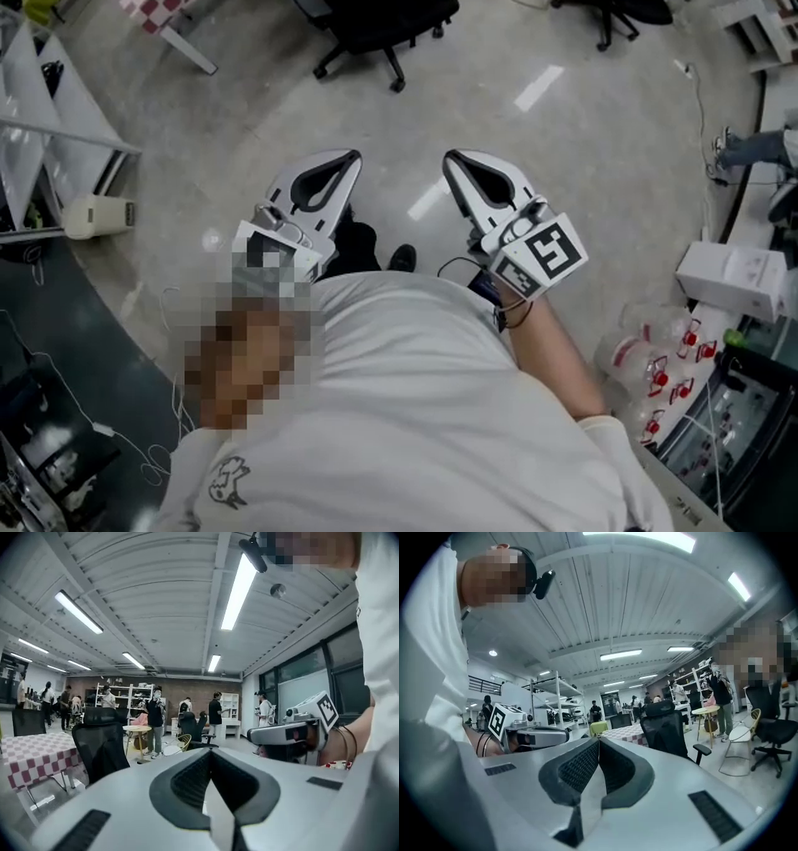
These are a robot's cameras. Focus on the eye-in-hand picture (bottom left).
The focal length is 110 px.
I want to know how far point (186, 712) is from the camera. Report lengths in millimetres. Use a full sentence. The camera sees point (186, 712) at a depth of 2161 mm.
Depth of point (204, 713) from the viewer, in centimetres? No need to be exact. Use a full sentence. Point (204, 713) appears at a camera distance of 285 cm.
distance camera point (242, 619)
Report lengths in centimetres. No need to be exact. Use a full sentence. Looking through the camera, point (242, 619) is about 184 cm away.
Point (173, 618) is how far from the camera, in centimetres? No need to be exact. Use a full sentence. Point (173, 618) sits 195 cm from the camera.
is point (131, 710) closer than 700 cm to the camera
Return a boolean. true
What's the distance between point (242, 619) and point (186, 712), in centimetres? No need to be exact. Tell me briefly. Straight-line distance, point (242, 619) to point (186, 712): 218 cm.
